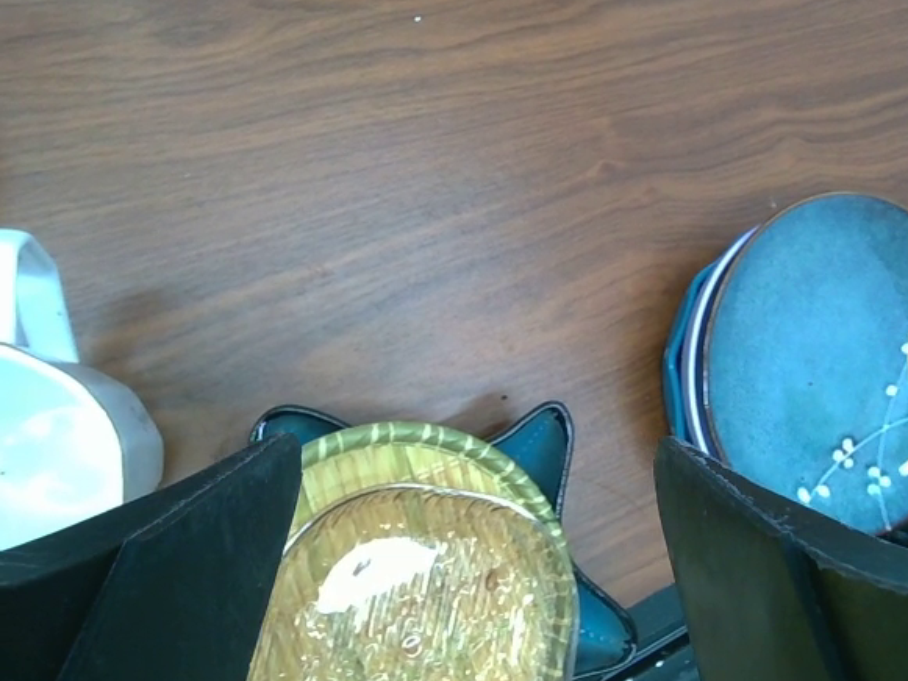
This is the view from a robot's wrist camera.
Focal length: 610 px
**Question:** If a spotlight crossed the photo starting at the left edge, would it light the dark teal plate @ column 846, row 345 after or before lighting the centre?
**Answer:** After

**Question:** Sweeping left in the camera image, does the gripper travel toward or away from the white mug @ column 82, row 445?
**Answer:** Toward

